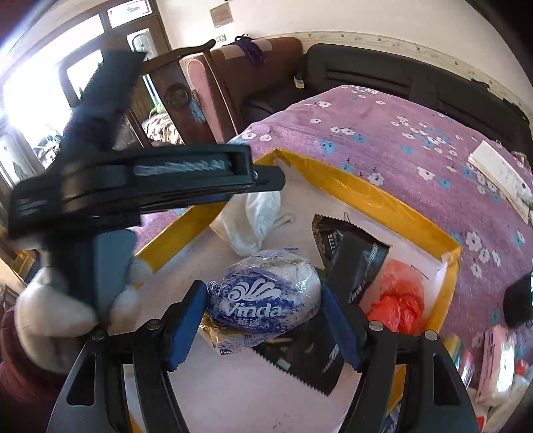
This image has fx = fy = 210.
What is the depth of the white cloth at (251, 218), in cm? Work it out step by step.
Real size ≈ 6.4 cm
Endpoints: (226, 240), (280, 194)
Size in the image = √((280 − 226)² + (240 − 194)²) = 71 px
Depth = focal length × real size ÷ size in the image = 210 × 6.4 ÷ 71 = 18.9 cm
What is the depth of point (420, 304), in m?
0.108
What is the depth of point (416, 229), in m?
0.149
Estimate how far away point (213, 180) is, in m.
0.079
